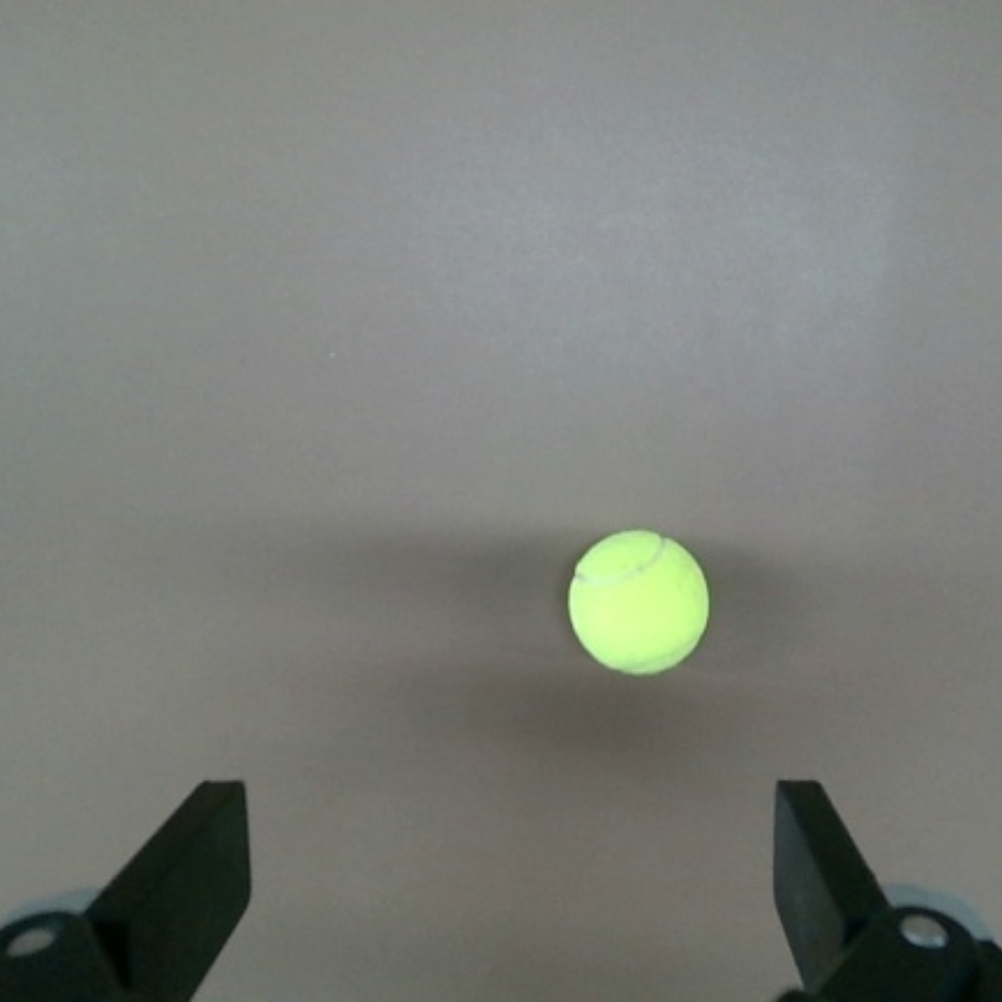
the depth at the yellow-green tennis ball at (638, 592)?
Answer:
40.3 centimetres
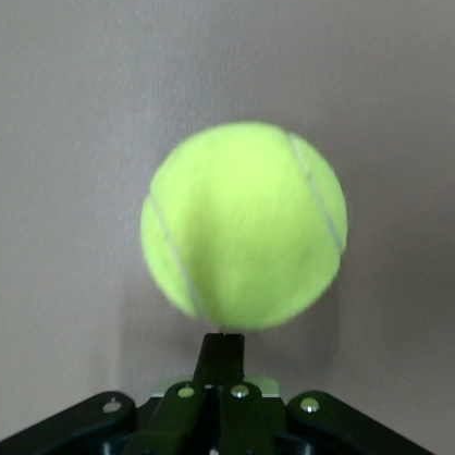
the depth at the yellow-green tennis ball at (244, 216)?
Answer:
13.5 centimetres
